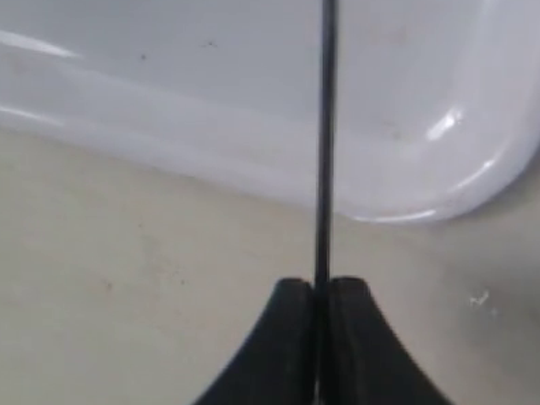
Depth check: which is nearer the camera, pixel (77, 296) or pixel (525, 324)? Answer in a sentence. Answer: Pixel (525, 324) is in front.
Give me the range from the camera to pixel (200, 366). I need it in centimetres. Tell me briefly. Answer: 18.7 centimetres, roughly.
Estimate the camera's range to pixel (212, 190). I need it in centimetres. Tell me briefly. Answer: Around 16.4 centimetres.
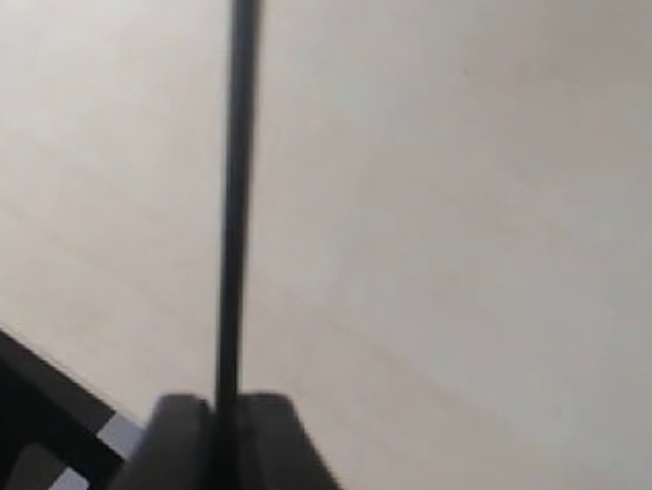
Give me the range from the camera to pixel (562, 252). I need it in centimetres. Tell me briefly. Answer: 18.0 centimetres, roughly.
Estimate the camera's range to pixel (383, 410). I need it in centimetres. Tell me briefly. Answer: Around 19.4 centimetres.
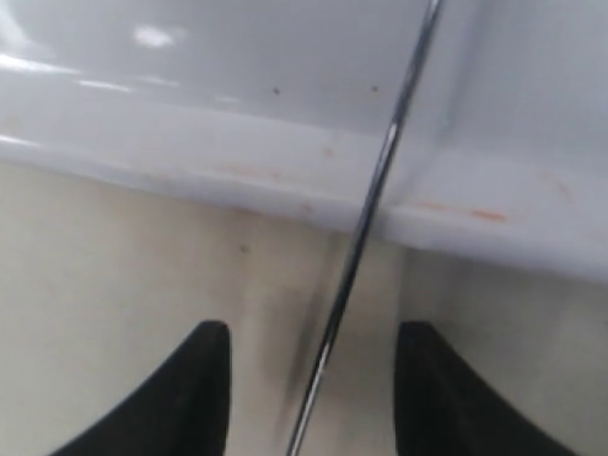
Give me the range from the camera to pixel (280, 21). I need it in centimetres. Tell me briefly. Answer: 11.2 centimetres, roughly.
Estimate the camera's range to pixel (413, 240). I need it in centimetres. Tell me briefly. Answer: Around 11.2 centimetres.
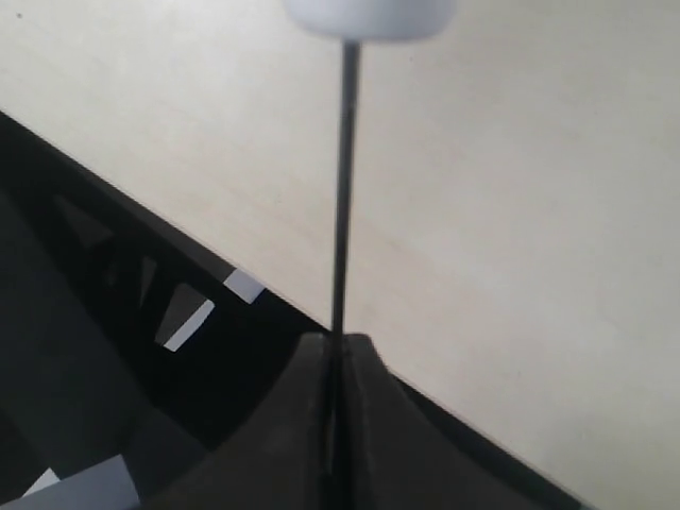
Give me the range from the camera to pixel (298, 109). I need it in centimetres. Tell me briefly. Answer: 18.2 centimetres, roughly.
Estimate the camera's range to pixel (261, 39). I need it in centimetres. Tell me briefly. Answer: Around 18.3 centimetres.
